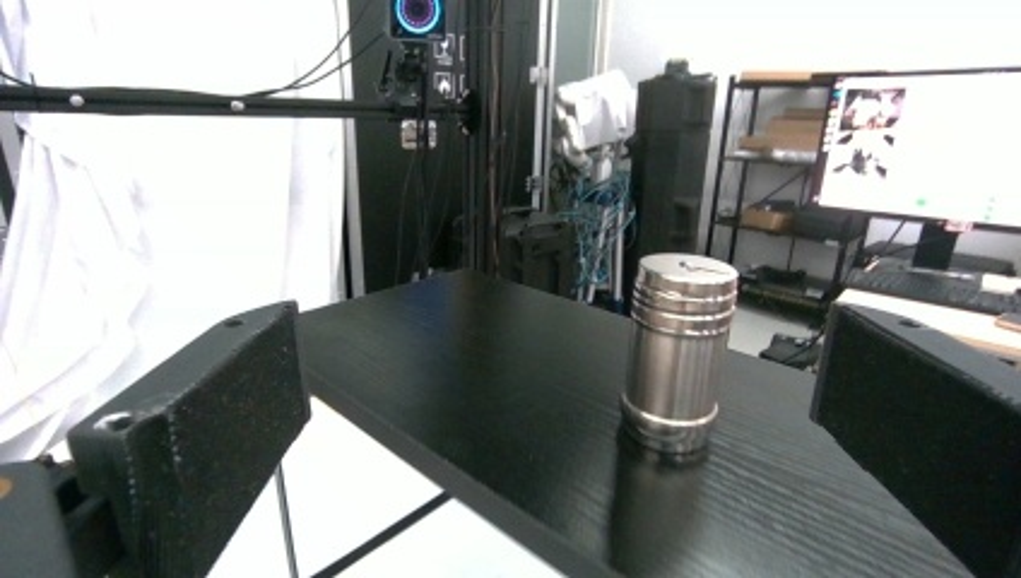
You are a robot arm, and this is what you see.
Question: The ribbed metal cylinder at pixel 677,355 width? Reply in plain English.
Answer: Something like 4 centimeters.

Question: From end to end, how long is the ribbed metal cylinder at pixel 677,355? Reply in plain English.
Answer: About 9 centimeters, I think.

Question: Distance of the ribbed metal cylinder at pixel 677,355 from the lens? Reply in plain English.
Answer: Depth: 21 centimeters.

Question: How far are the small black raised table at pixel 482,362 and the ribbed metal cylinder at pixel 677,355 from each other? Reply in plain English.
Answer: About 13 centimeters apart.

Question: What's the distance from my viewpoint to the small black raised table at pixel 482,362? Reply in plain English.
Answer: 30 centimeters from the camera.

